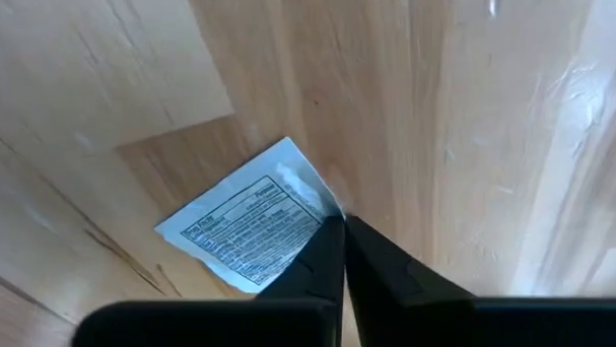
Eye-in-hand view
**Question:** Compare the depth of the spot at [450, 35] and the white packet at [243, 232]; which is closer to the camera?
**Answer:** the spot at [450, 35]

**Question:** What's the camera's distance to the spot at [371, 40]?
**Answer:** 6.4 cm

**Question:** What's the depth to the spot at [206, 133]?
**Answer:** 7.2 cm

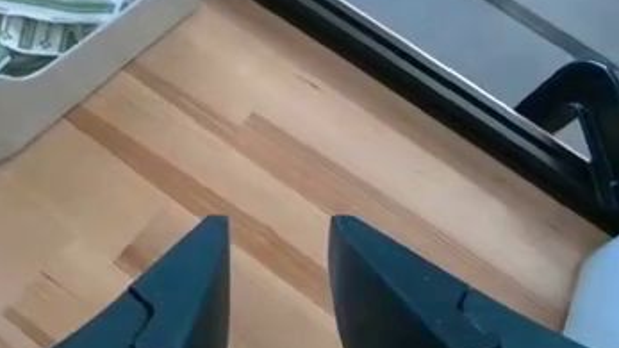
**Question:** Compare the depth of the spot at [147, 124] and the spot at [277, 9]; which is closer to the camera?
**Answer:** the spot at [147, 124]

**Question:** What's the camera's distance to the spot at [557, 2]?
**Answer:** 198.5 cm

**Question:** What's the depth to the spot at [548, 311]?
**Answer:** 32.9 cm

